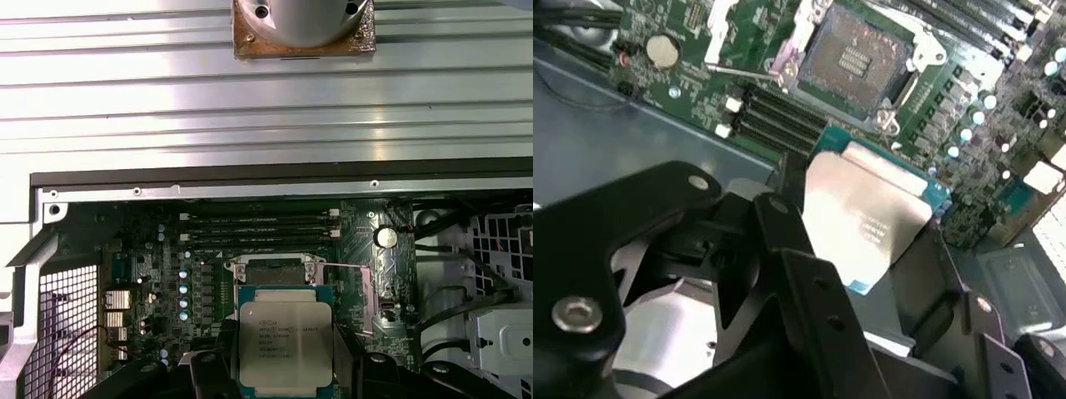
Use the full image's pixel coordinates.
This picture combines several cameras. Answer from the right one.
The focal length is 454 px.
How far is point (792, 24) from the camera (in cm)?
28.2
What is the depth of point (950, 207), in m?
0.355
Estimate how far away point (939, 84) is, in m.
0.301
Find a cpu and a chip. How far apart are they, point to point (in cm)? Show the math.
Cpu: at (864, 213), depth ≈ 14.8 cm
Chip: at (854, 59), depth ≈ 29.1 cm
Gap across the image ≈ 10.8 cm
Depth gap = 29.1 − 14.8 = 14.3 cm
Total distance = √(gap across the image² + depth gap²) = √(10.8² + 14.3²) = 17.9 cm
